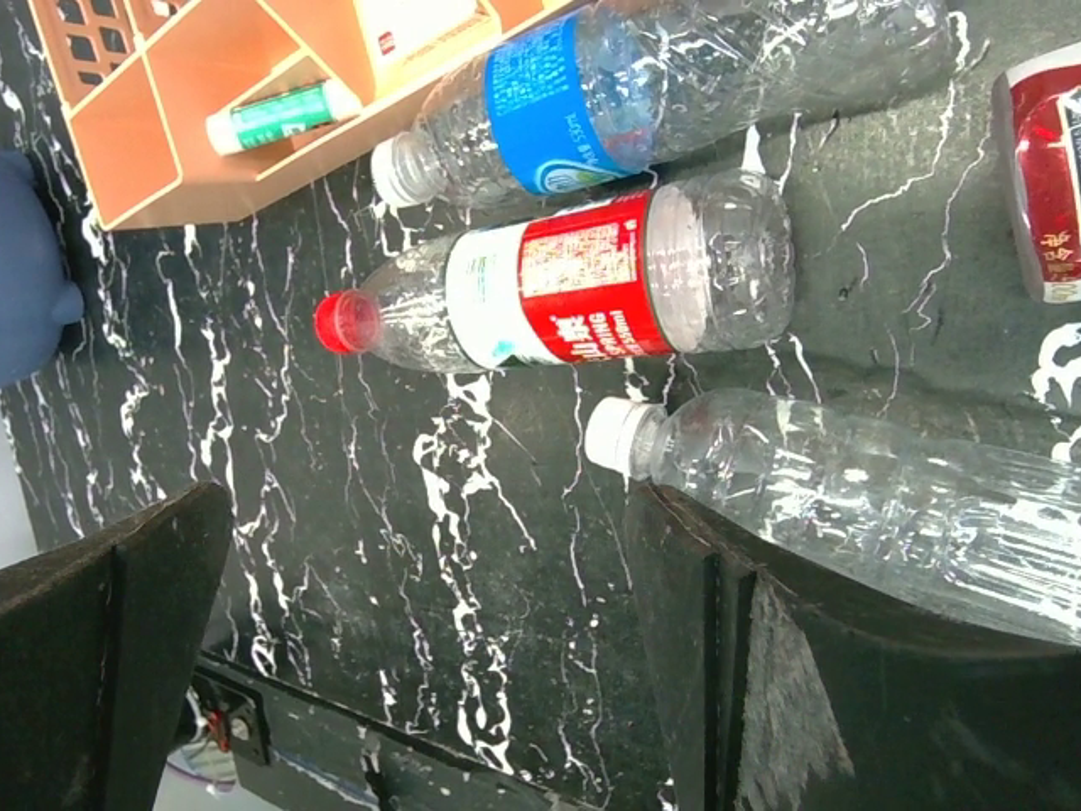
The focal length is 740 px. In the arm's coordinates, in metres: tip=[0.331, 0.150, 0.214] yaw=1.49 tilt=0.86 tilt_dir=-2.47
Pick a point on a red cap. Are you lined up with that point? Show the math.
Red cap: at (347, 313)
Going straight down, the gripper lands at: (702, 361)
Error right in the image ≈ -0.167 m
Error up in the image ≈ 0.005 m
Image right, in the arm's axes = (cos(yaw), sin(yaw)) = (cos(1.49), sin(1.49)) = (0.081, 0.997)
Image up, in the arm's axes = (-sin(yaw), cos(yaw)) = (-0.997, 0.081)
Move = error right × image right + error up × image up = -0.167 × (0.081, 0.997) + 0.005 × (-0.997, 0.081) = (-0.019, -0.166) m
Target = tip + move = (0.331, 0.150) + (-0.019, -0.166) = (0.312, -0.016) m
Length of the move = √((-0.019)² + (-0.166)²) = 0.167 m
Lined up (within 0.02 m)? 0.167 ≥ 0.02, so no
